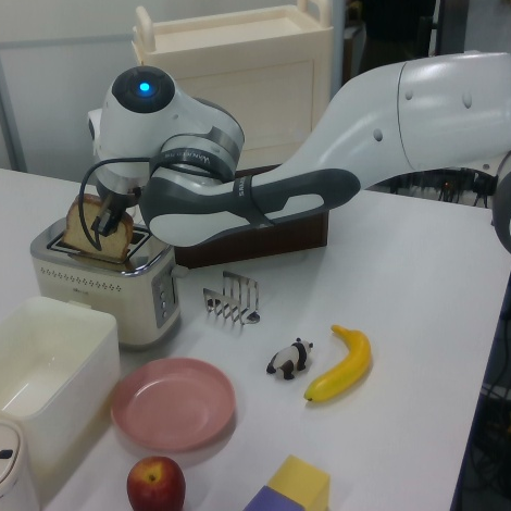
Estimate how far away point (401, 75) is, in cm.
63.5
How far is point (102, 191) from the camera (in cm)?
92.4
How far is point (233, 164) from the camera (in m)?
0.791
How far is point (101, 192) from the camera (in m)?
0.930
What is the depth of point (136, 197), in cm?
92.3
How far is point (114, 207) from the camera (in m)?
0.942
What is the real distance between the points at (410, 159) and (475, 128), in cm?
6.6
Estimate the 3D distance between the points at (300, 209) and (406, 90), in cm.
15.6
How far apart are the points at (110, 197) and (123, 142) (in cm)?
15.2
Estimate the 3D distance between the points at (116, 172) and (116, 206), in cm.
9.9
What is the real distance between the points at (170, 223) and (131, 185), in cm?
14.2
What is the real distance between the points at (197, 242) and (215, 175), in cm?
8.1
